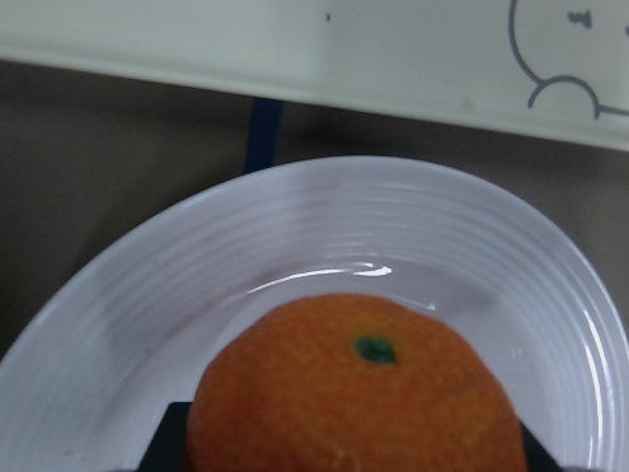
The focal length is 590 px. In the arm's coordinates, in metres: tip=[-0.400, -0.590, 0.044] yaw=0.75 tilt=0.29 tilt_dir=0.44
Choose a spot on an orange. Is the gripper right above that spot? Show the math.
Orange: at (350, 406)
Going straight down, the gripper lands at: (291, 364)
Offset right in the picture ≈ -0.008 m (measured parallel to the ground, though from here the point appears right of the landing spot)
Offset up in the picture ≈ 0.025 m (measured parallel to the ground, though from here the point appears below the landing spot)
Picture right, in the arm's axes = (cos(yaw), sin(yaw)) = (cos(0.75), sin(0.75)) = (0.732, 0.682)
Picture up, in the arm's axes = (-sin(yaw), cos(yaw)) = (-0.682, 0.732)
Move = offset right * picture right + offset up * picture up = -0.008 * (0.732, 0.682) + 0.025 * (-0.682, 0.732) = (-0.023, 0.013) m
Goal = tip + move = (-0.400, -0.590) + (-0.023, 0.013) = (-0.423, -0.577) m
Length of the move = sqrt((-0.023)^2 + 0.013^2) = 0.026 m
Lined up (within 0.02 m)? 0.026 >= 0.02, so no
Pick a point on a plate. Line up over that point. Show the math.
Plate: at (419, 234)
Going straight down, the gripper lands at: (291, 364)
Offset right in the picture ≈ 0.033 m
Offset up in the picture ≈ 0.049 m
Picture right, in the arm's axes = (cos(yaw), sin(yaw)) = (cos(0.75), sin(0.75)) = (0.732, 0.682)
Picture up, in the arm's axes = (-sin(yaw), cos(yaw)) = (-0.682, 0.732)
Move = offset right * picture right + offset up * picture up = 0.033 * (0.732, 0.682) + 0.049 * (-0.682, 0.732) = (-0.009, 0.058) m
Goal = tip + move = (-0.400, -0.590) + (-0.009, 0.058) = (-0.409, -0.532) m
Length of the move = sqrt((-0.009)^2 + 0.058^2) = 0.059 m
Lined up before the move (within 0.02 m)? 0.059 >= 0.02, so no
